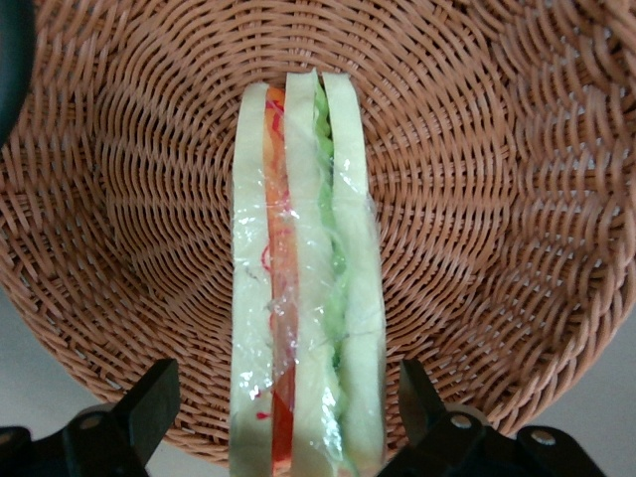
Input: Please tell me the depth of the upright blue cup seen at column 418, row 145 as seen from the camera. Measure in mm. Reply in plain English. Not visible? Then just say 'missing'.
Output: missing
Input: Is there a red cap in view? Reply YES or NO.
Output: NO
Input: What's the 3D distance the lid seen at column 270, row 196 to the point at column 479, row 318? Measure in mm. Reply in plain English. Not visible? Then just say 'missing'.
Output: missing
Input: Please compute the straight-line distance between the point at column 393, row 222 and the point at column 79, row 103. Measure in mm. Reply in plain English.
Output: roughly 168 mm
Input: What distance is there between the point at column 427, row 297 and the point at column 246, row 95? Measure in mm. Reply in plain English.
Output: 131 mm or so.
